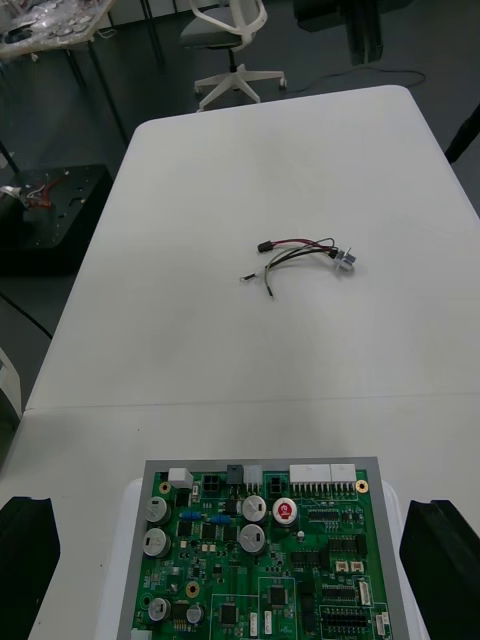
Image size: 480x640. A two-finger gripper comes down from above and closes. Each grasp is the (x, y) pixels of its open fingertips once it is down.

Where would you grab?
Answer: [[139, 548], [180, 540]]

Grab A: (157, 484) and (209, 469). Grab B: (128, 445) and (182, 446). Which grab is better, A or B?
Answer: A

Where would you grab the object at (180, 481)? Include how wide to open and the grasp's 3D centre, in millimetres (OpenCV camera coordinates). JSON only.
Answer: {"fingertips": [[163, 492], [203, 470]], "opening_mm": 36, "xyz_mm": [-41, 130, 317]}

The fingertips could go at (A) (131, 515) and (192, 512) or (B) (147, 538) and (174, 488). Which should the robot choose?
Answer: A

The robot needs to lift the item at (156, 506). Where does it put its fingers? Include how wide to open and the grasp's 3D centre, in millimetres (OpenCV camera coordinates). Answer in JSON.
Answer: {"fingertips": [[123, 510], [200, 515]], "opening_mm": 63, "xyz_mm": [-57, 151, 307]}

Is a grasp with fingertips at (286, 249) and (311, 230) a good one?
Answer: No

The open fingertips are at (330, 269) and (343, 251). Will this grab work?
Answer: Yes

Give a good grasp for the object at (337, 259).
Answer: [[322, 266], [342, 249]]

